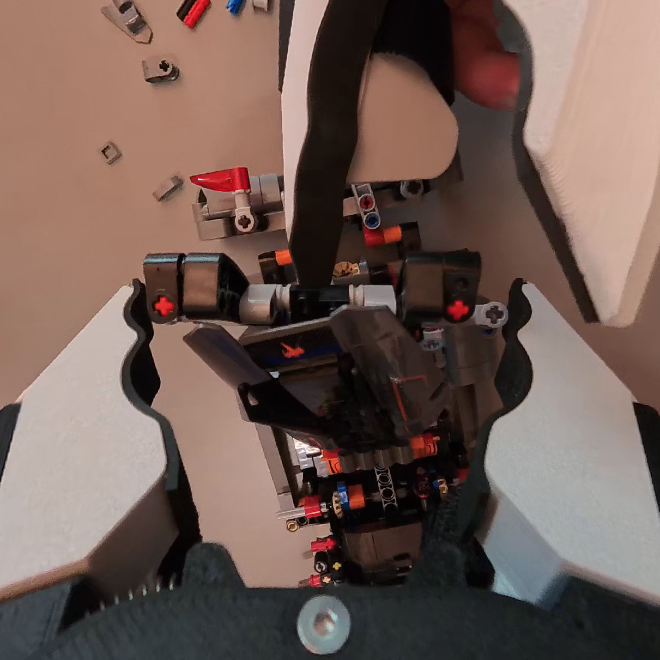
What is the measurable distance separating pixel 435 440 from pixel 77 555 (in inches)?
6.32

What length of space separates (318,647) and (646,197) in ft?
0.225

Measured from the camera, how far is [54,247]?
8.92 inches

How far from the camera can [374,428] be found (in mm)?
138

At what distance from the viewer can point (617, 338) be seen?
23.1 centimetres

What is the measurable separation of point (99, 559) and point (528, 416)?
7.3 cm

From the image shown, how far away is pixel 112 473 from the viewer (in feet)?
0.232

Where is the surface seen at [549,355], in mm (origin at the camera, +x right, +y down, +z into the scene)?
(48, 6, 96)

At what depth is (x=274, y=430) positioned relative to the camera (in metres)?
0.234

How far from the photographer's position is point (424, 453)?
195 mm

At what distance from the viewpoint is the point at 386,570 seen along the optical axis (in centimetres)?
20.7

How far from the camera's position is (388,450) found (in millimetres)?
172

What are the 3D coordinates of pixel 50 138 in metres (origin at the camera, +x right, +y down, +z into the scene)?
(-0.139, -0.094, 0.215)

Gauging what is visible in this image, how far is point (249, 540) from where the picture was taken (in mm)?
260

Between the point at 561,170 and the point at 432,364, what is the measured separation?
0.266 ft

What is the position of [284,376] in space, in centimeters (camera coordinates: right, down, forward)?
(-1.3, 1.3, 12.0)
